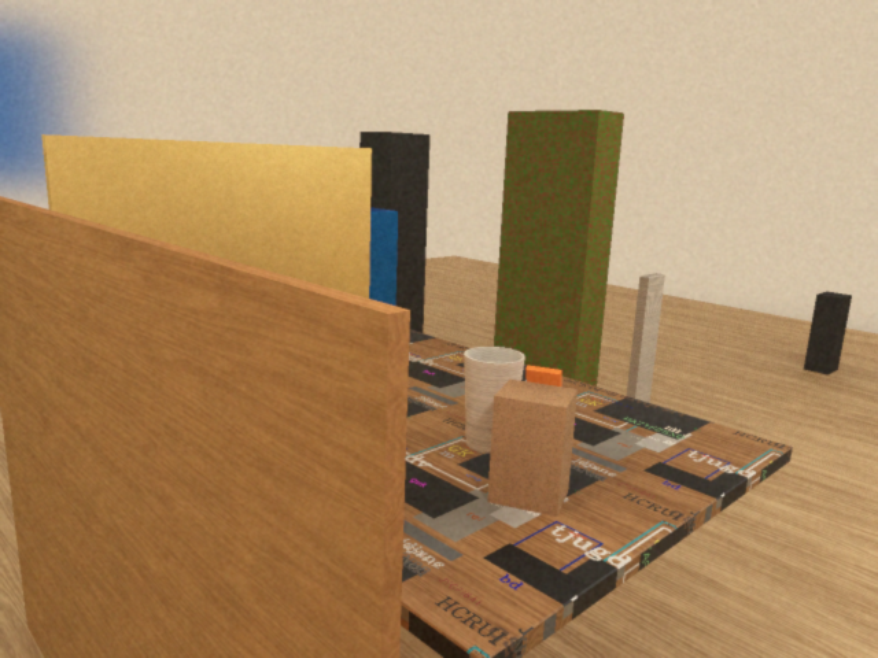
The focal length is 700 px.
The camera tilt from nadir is 76°.
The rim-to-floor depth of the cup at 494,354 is 15 centimetres.
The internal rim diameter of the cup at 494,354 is 9 centimetres.
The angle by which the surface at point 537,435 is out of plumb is 0°.
